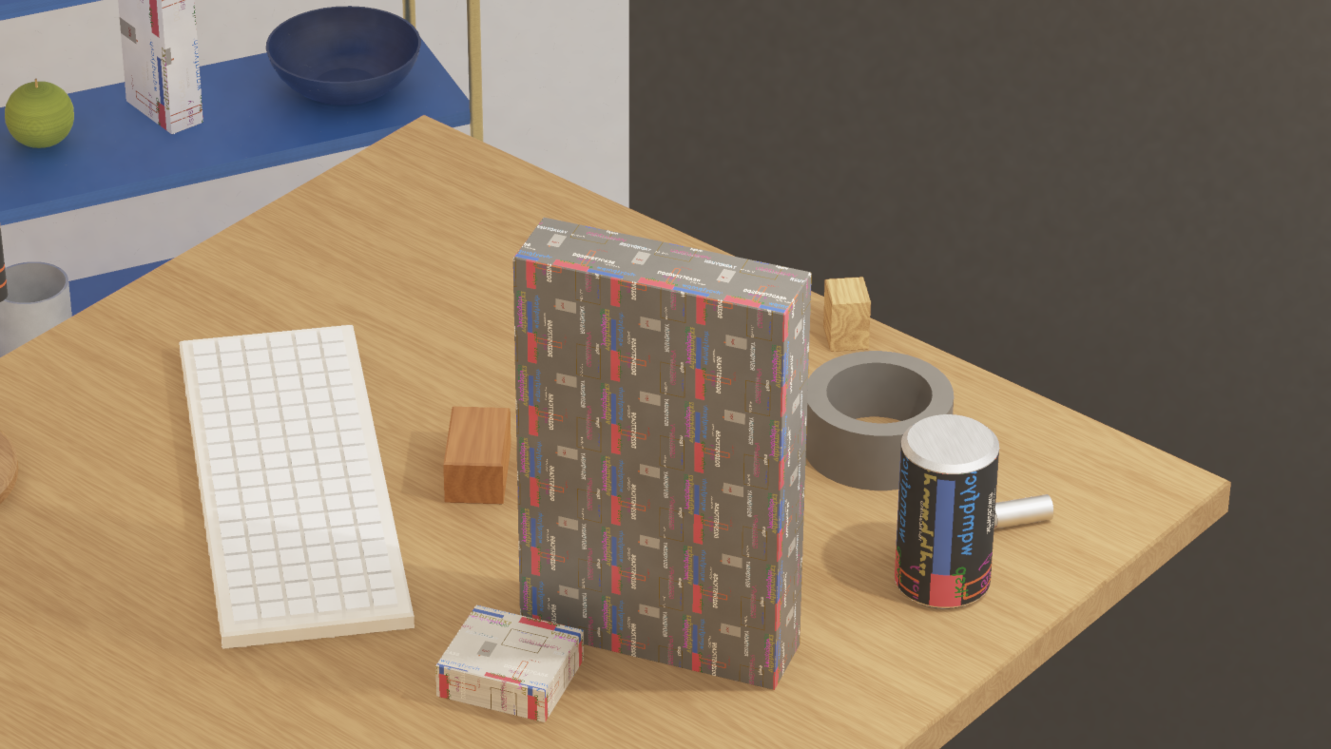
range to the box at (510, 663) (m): 2.60
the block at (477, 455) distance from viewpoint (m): 2.78
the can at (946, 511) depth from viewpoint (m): 2.64
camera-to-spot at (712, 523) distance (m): 2.56
